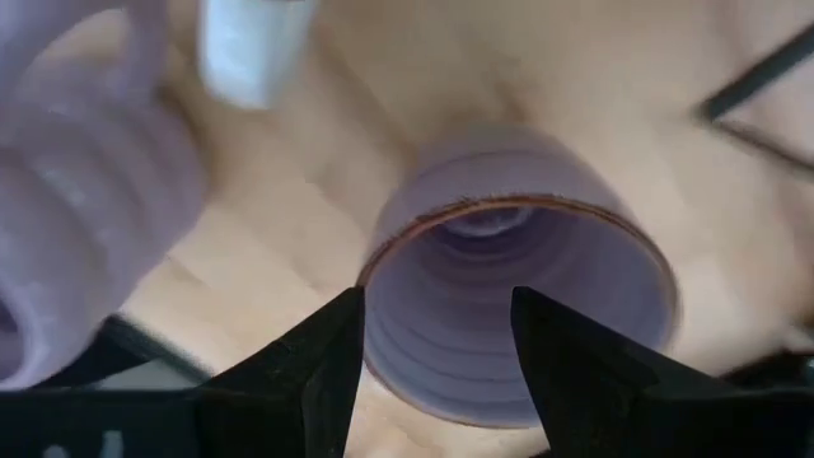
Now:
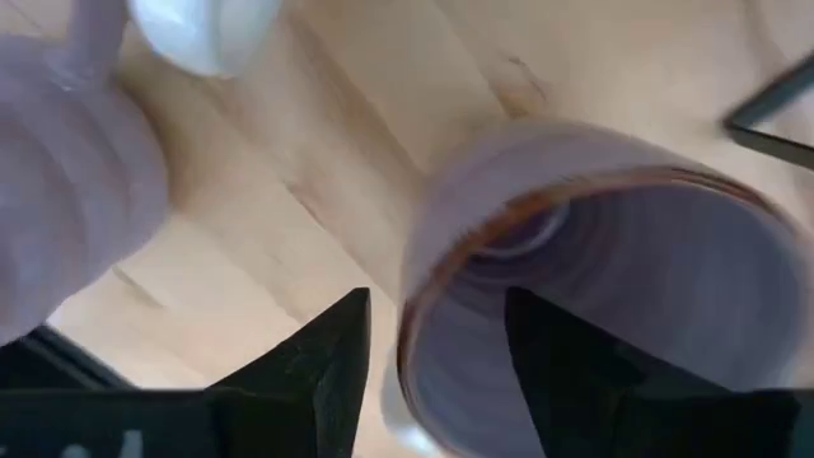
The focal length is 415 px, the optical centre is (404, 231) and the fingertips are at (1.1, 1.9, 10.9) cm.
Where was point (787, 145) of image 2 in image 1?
[756, 134]
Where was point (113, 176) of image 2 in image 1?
[162, 176]
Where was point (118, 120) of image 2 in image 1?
[163, 127]
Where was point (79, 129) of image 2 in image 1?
[137, 140]
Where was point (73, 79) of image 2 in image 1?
[127, 97]
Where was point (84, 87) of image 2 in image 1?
[136, 102]
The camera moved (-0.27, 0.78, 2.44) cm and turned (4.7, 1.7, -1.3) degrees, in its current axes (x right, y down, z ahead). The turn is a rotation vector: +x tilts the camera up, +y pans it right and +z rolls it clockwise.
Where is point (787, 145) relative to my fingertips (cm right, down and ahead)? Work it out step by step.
In image 1: (756, 134)
Lens distortion: small
Corrected for the turn = (756, 134) rotated by (-4.7, -1.7, 1.3) degrees = (732, 179)
Disparity in x = 732 - 787 = -55 px
Pixels from centre = 732 - 404 = 328 px
Depth = (focal length * move right - pixels from centre * move ahead) / disparity = (415 * (-0.27) - 328 * 2.44) / (-55) = (-112.05 - 800.32) / (-55) = -912.37 / (-55) = 16.6 cm
Right of the camera ~ 15.6 cm
Down from the camera ~ -3.5 cm
Offset = (right, down, depth) - fingertips = (15.6, -3.5, 16.6) - (1.1, 1.9, 10.9) = (14.5, -5.4, 5.7) cm
Between the fingers? no
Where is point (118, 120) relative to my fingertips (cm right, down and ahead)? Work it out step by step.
In image 1: (163, 127)
Lens distortion: small
Corrected for the turn = (163, 127) rotated by (-4.7, -1.7, 1.3) degrees = (153, 155)
Disparity in x = 153 - 118 = 35 px
Pixels from centre = 153 - 404 = -251 px
Depth = (focal length * move right - pixels from centre * move ahead) / disparity = (415 * (-0.27) - (-251) * 2.44) / 35 = (-112.05 - (-612.44)) / 35 = 500.39 / 35 = 14.3 cm
Right of the camera ~ -10.0 cm
Down from the camera ~ -3.9 cm
Offset = (right, down, depth) - fingertips = (-10.0, -3.9, 14.3) - (1.1, 1.9, 10.9) = (-11.1, -5.8, 3.4) cm
Between the fingers? no
